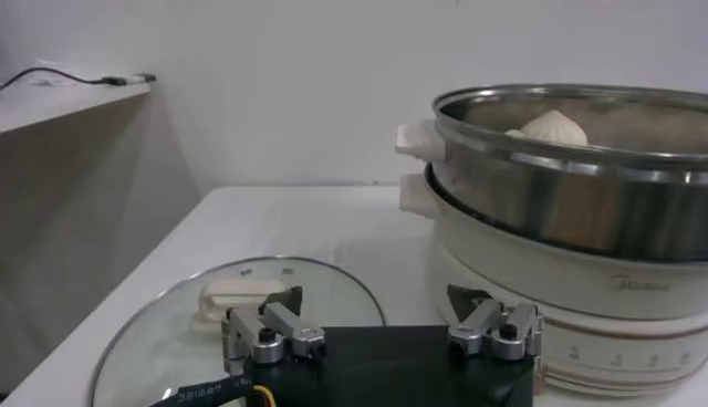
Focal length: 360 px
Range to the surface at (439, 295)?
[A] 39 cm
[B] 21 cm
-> A
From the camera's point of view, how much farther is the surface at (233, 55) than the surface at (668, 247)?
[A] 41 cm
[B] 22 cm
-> A
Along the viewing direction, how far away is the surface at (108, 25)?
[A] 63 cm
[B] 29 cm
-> A
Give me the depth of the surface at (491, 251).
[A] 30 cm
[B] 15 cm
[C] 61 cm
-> A
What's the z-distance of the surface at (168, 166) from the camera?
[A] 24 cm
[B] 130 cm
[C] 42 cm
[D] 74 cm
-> D
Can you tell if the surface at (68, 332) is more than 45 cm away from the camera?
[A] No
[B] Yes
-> B
